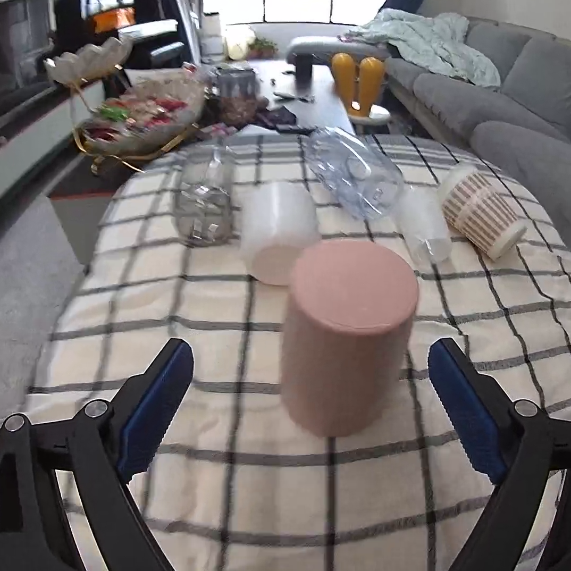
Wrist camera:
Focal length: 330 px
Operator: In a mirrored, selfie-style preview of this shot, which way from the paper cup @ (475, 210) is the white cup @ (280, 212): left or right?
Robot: right
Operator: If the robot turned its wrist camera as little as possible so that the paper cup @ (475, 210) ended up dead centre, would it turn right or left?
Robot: right
